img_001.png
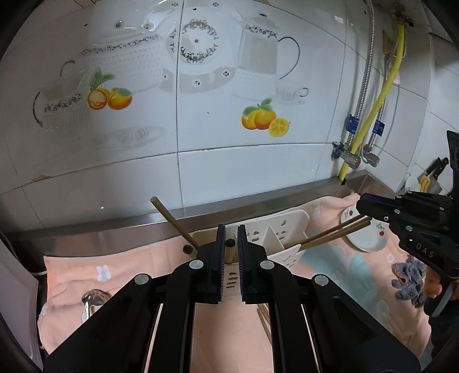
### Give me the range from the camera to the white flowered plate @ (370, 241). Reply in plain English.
That's 38.5 centimetres.

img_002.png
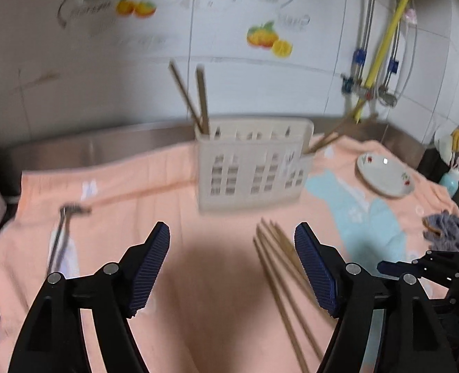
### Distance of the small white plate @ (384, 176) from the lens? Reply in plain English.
Roughly 47.4 centimetres from the viewpoint.

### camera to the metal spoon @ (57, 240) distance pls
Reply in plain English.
The depth is 23.0 centimetres.

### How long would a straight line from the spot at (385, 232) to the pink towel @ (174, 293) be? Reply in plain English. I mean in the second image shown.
Just about 38.9 centimetres.

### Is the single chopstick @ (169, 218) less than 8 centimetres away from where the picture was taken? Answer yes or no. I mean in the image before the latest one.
No.

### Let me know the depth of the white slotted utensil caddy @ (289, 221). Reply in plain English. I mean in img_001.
The camera is 29.9 centimetres from the white slotted utensil caddy @ (289, 221).

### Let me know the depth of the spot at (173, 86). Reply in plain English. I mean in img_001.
Roughly 19.6 centimetres from the viewpoint.

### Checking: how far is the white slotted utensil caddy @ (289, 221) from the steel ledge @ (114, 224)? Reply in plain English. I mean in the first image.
They're about 31.2 centimetres apart.

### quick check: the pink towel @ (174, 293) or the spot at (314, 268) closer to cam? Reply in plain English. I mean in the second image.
The spot at (314, 268) is nearer the lens.

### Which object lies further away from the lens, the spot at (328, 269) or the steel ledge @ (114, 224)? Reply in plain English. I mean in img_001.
The more distant is the spot at (328, 269).

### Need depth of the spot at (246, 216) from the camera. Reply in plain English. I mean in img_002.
Around 35.6 centimetres.

